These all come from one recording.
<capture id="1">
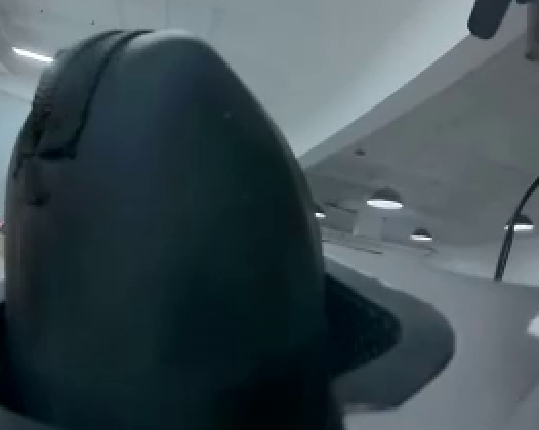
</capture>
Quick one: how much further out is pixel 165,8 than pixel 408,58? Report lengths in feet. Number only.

4.8

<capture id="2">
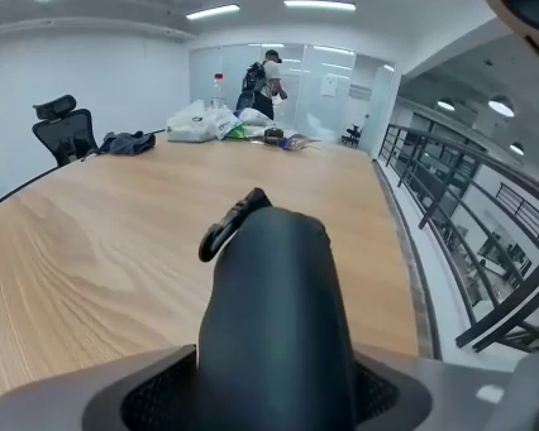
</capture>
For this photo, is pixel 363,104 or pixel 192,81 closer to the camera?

pixel 363,104

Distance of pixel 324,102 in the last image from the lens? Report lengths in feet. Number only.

14.2

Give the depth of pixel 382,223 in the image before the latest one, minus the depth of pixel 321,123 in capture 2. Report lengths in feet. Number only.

6.9

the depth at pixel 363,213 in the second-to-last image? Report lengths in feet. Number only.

21.6

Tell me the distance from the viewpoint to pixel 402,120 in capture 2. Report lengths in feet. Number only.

14.2

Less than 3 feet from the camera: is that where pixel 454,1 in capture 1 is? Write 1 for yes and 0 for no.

0

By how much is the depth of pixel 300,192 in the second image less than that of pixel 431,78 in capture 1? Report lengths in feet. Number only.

4.0

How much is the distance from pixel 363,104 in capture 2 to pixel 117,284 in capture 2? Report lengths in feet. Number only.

18.1

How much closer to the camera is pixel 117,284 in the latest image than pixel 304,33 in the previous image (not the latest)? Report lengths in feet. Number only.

10.3

